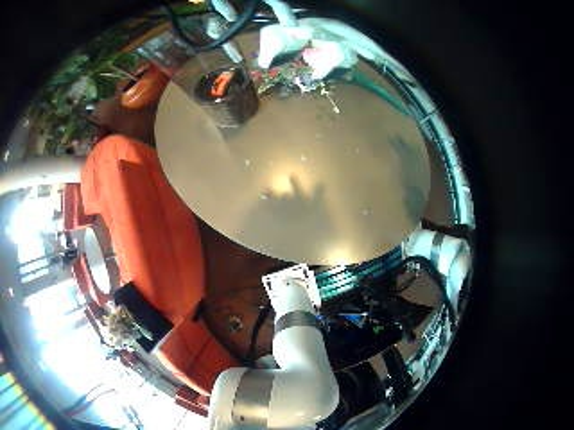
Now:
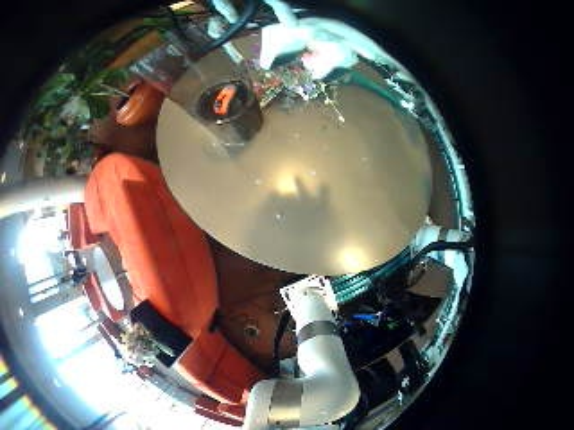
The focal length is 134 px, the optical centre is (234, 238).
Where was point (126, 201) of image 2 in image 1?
[120, 181]
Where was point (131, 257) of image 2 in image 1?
[121, 239]
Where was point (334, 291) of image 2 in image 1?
[318, 285]
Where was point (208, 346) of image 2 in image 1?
[191, 335]
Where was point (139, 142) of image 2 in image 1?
[140, 126]
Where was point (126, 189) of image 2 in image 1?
[122, 170]
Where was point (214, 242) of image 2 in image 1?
[204, 227]
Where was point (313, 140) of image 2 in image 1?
[307, 128]
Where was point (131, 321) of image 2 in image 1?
[115, 303]
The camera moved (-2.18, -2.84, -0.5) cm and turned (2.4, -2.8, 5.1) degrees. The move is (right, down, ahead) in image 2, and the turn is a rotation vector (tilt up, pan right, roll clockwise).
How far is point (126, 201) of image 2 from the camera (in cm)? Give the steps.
Same point in image 1: (120, 181)
Lens distortion: too large to triangulate
Depth ≈ 59.7 cm
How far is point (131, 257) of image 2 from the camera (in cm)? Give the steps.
Same point in image 1: (121, 239)
Lens distortion: too large to triangulate
Depth ≈ 66.0 cm
